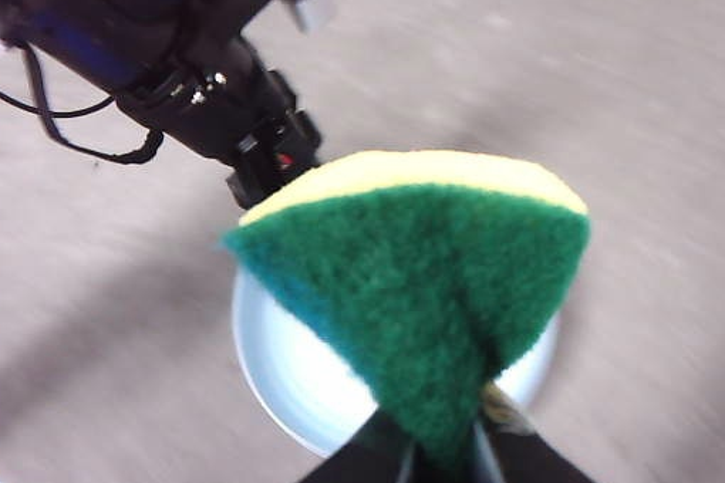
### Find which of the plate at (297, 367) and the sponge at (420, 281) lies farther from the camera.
It's the plate.

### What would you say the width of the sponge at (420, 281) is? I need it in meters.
Something like 0.045 m.

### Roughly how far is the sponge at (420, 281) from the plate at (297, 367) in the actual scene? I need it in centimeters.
The distance is about 37.9 cm.

